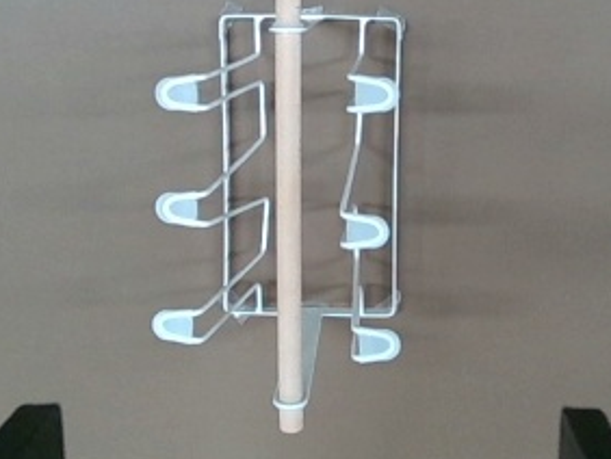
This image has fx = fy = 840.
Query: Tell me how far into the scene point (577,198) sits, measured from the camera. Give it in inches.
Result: 24.6
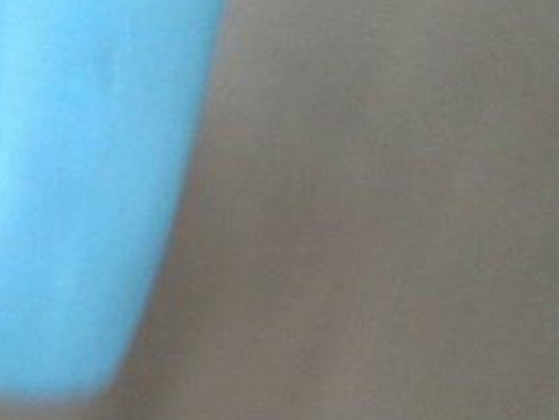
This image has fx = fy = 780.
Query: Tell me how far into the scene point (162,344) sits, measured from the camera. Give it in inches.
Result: 23.3
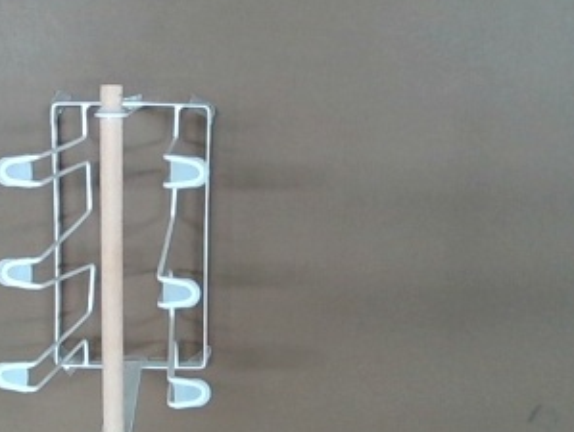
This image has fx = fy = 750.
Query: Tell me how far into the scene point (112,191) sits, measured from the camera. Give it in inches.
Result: 17.5
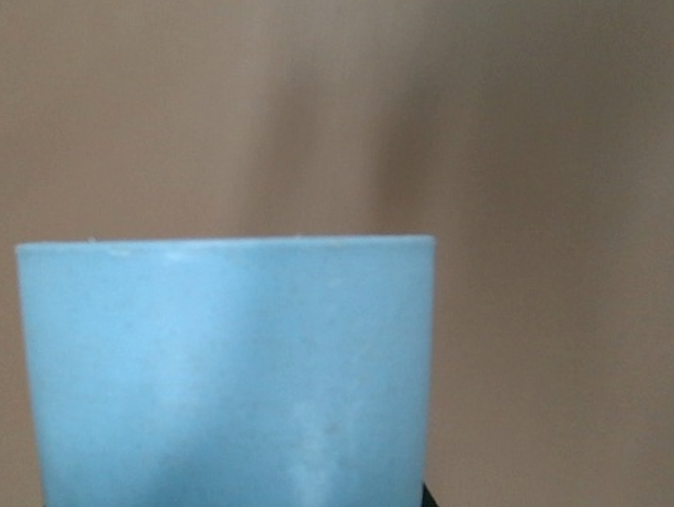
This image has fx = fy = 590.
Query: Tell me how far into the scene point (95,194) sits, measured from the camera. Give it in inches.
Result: 20.0
